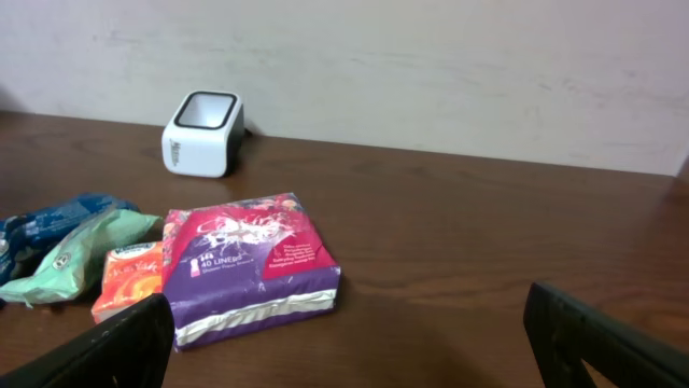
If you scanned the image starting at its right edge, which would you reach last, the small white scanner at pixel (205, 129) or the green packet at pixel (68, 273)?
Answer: the green packet
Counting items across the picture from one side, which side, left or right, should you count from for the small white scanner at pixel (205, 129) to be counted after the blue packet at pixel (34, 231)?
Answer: left
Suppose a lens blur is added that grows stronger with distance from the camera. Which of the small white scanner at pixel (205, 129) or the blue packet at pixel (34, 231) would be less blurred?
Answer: the blue packet
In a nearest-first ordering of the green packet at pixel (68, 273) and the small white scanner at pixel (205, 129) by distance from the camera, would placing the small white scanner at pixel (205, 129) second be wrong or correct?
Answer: correct
